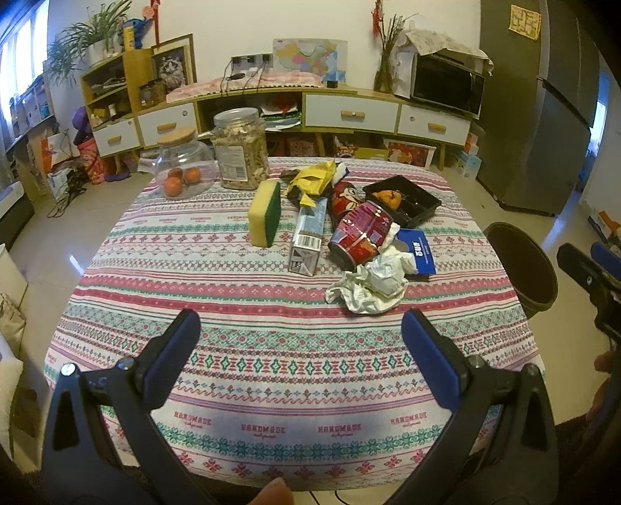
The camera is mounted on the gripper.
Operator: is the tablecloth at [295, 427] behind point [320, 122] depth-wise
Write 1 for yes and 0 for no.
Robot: 0
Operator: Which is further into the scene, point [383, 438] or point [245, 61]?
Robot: Point [245, 61]
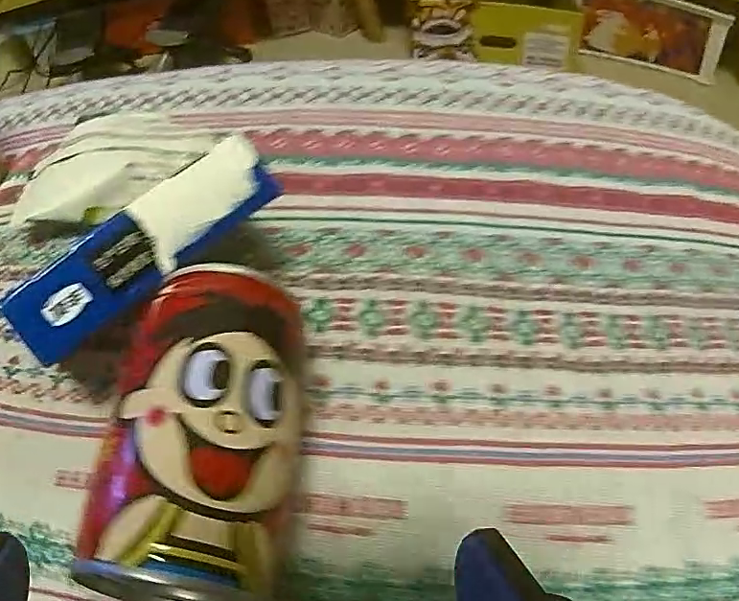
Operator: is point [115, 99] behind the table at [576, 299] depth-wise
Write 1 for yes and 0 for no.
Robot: 1
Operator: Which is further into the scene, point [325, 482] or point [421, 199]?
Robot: Point [421, 199]
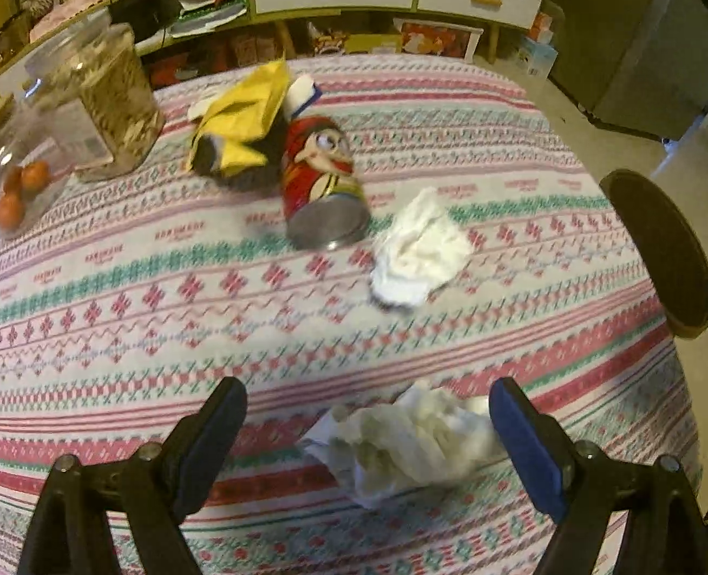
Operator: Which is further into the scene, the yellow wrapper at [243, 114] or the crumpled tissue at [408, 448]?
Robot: The yellow wrapper
